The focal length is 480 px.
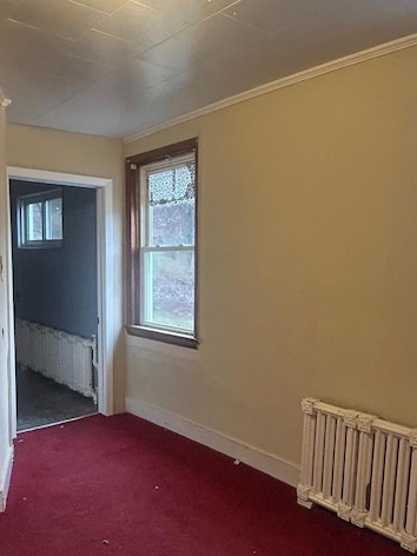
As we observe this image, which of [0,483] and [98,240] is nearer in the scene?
[0,483]

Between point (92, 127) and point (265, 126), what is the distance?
1.61 meters

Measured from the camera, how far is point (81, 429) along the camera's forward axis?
4119mm

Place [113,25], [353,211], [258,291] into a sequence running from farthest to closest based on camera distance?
[258,291] → [353,211] → [113,25]

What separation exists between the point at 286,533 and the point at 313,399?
76 cm

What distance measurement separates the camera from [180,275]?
4101 mm

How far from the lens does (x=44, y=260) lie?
579cm

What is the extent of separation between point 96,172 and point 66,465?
2.50 meters

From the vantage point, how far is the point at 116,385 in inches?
178

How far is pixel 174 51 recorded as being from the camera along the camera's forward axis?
263cm

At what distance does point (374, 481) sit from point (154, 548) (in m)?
1.21

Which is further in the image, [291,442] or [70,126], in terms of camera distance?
[70,126]

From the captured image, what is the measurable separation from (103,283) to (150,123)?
1.46 metres

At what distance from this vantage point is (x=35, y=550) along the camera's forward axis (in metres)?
2.35

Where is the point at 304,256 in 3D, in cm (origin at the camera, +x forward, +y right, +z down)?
(302, 59, -12)

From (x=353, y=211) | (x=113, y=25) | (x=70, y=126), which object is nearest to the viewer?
(x=113, y=25)

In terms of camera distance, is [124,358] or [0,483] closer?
[0,483]

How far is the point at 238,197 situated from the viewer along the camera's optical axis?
3439 millimetres

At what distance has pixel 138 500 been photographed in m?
2.90

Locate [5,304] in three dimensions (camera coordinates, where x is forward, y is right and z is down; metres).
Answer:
(3.37, -1.45, 0.20)

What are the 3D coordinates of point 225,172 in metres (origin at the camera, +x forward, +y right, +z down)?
(3.54, 0.12, -0.74)

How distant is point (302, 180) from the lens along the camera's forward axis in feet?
9.95

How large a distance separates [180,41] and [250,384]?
7.13 feet
